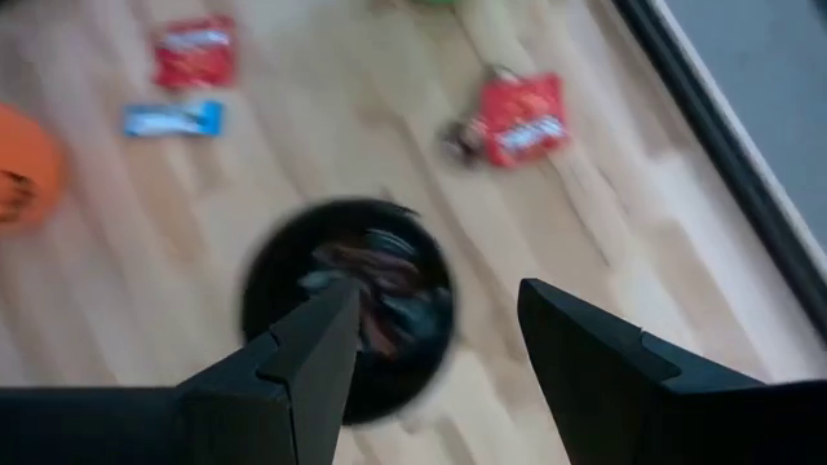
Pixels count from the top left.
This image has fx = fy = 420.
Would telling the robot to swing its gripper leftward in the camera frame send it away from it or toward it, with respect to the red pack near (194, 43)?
Toward it
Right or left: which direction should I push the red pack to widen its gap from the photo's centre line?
Left
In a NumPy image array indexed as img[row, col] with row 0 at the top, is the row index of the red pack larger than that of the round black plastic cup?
No
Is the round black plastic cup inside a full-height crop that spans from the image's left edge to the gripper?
Yes
